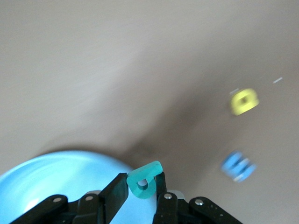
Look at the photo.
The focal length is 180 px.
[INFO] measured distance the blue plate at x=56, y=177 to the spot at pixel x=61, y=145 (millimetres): 36
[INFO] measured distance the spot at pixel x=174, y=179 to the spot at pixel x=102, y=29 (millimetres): 195
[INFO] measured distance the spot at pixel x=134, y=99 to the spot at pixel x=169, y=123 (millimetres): 50
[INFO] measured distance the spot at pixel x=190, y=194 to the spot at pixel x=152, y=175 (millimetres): 113
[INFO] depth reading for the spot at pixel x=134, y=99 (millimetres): 208
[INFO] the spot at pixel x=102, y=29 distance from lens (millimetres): 194
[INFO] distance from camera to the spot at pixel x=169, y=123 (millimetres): 216
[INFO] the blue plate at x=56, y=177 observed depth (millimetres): 199
